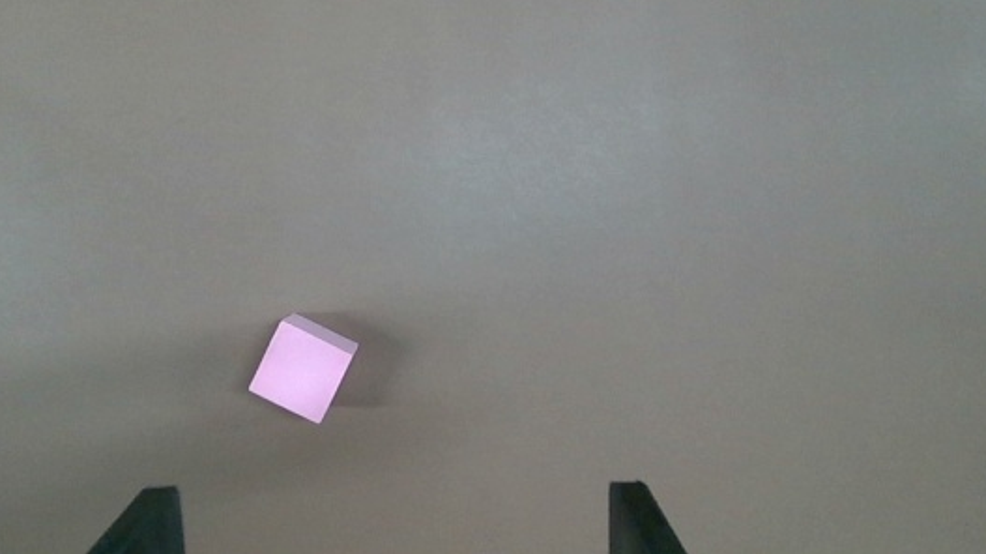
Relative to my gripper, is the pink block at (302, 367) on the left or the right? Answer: Left.
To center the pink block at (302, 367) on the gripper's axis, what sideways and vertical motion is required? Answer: 3.8in left and 3.6in down.
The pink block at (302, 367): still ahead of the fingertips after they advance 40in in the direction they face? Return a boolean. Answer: False
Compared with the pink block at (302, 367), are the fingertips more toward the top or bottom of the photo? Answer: Bottom.
